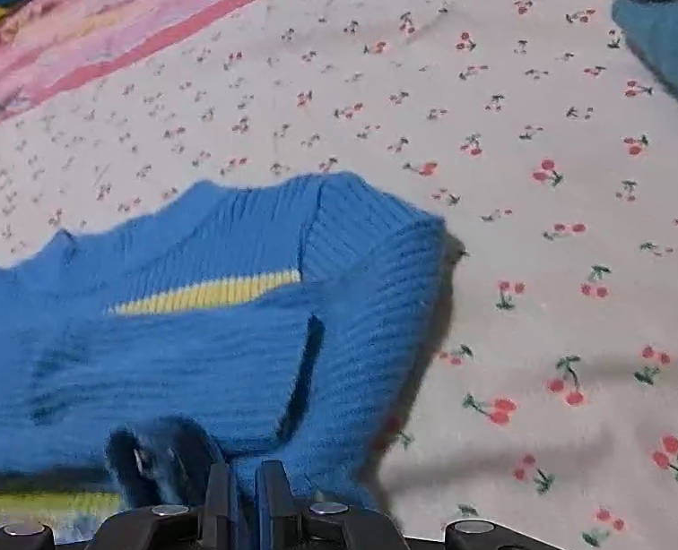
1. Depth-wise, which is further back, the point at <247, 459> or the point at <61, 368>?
That would be the point at <61, 368>.
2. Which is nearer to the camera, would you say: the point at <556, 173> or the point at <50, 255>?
The point at <556, 173> is the nearer one.
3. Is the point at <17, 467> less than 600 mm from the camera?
Yes.
